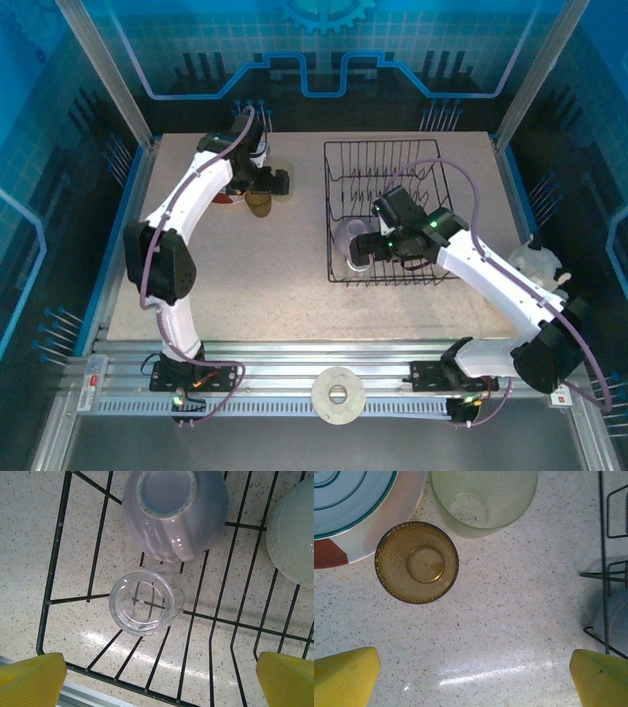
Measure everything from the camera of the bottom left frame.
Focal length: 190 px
1. How far across, left or right, is the pale dish @ [294, 530] from the jaws? [cm] Spell it out.
twelve centimetres right
2. I'm the arm. In my wrist camera, how far is the pale dish @ [294, 530] above or below where I'm pointing? [cm] Spell it out.
five centimetres up
3. Camera-to-pale dish @ [294, 530] range? [cm] Spell it out.
seventeen centimetres
